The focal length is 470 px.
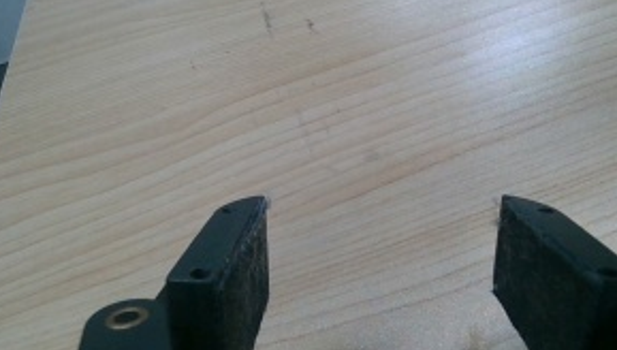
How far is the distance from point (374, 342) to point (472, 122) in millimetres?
96

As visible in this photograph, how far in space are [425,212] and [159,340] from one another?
112mm

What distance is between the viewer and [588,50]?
0.19 m

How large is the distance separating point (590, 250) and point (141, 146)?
18.3cm

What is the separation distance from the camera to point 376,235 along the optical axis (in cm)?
15.4

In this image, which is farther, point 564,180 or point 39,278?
point 39,278

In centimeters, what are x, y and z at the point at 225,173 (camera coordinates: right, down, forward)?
(-3.3, 0.0, 18.8)

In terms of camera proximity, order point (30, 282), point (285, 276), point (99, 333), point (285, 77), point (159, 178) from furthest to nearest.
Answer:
point (285, 77)
point (159, 178)
point (30, 282)
point (285, 276)
point (99, 333)

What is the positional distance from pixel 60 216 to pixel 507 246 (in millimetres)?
171

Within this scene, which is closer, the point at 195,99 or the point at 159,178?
the point at 159,178

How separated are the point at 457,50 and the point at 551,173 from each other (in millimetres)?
80

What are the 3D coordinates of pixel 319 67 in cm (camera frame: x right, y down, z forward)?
(0.5, -5.0, 22.2)

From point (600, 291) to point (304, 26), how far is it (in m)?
0.21

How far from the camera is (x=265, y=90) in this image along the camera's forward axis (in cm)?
21.9

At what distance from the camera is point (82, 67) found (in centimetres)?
26.6

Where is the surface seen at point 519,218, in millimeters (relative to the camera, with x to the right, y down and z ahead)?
(42, 9, 89)

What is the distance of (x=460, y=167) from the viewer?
0.542 feet

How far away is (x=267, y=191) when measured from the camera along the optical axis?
0.18m

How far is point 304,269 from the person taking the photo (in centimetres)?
15.1

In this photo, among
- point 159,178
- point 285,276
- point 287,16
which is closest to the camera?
point 285,276

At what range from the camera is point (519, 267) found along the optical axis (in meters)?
0.09

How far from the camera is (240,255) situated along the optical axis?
82 millimetres
